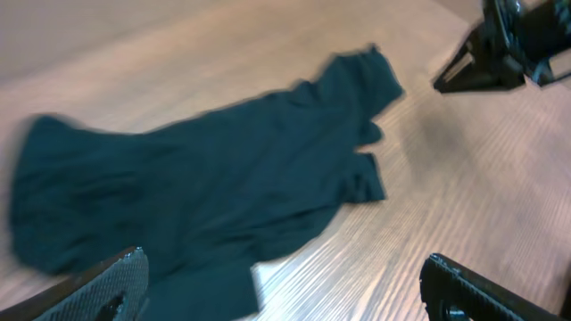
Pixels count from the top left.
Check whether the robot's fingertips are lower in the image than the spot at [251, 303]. No.
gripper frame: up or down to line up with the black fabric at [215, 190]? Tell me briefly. Go down.
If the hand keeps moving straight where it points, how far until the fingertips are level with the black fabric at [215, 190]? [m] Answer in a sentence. The approach depth from the fingertips to the black fabric at [215, 190] is about 0.234 metres.
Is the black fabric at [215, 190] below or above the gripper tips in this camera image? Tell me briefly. The black fabric at [215, 190] appears above the gripper tips in the camera image.
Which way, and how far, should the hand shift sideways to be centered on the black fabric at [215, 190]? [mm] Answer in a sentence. For the fingers to line up with the black fabric at [215, 190], the hand should shift 87 millimetres to the left.
